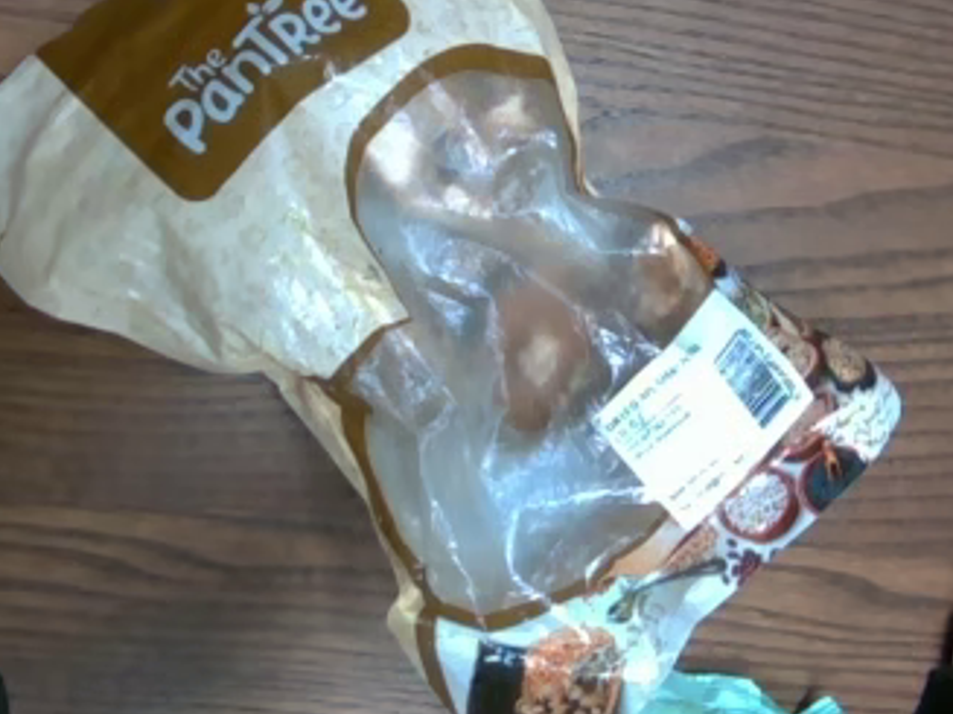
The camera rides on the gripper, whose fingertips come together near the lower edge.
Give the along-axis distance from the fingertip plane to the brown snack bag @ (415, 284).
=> 14.0 centimetres
